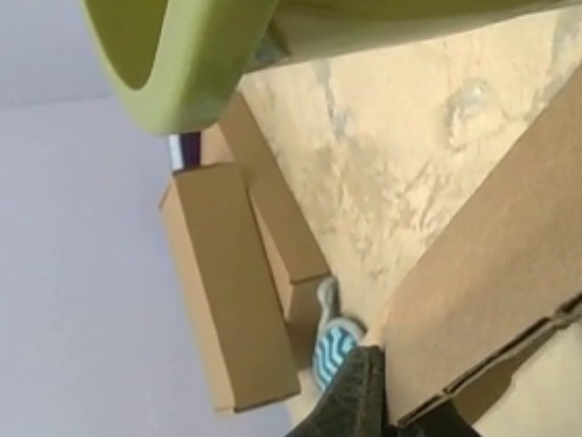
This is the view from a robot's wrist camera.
From the camera, how far is the spot at x=54, y=42? Reply in plain English. -> The depth is 82.7 centimeters.
From the camera, how far is the spot at x=114, y=5? Reply in plain English. -> The depth is 19.7 centimeters.
From the camera, how far is the spot at x=375, y=193? Reply in plain English. -> The depth is 48.0 centimeters.
